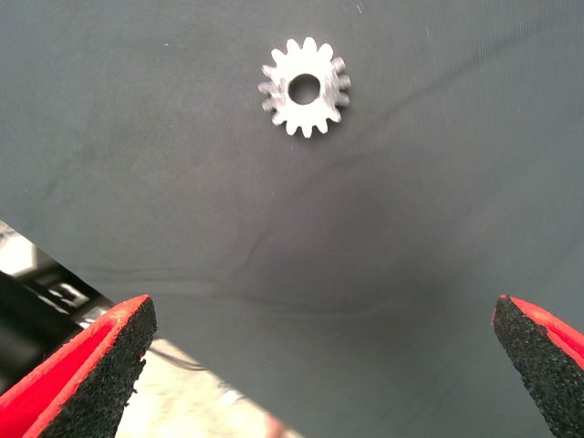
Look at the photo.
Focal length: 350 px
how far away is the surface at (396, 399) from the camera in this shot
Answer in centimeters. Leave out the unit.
24.4
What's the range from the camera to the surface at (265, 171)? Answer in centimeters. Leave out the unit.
20.1
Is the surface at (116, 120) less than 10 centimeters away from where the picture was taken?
No.
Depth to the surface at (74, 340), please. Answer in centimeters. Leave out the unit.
7.6
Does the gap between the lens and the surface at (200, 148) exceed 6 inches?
Yes.
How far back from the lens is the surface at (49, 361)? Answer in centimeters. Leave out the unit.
7.0
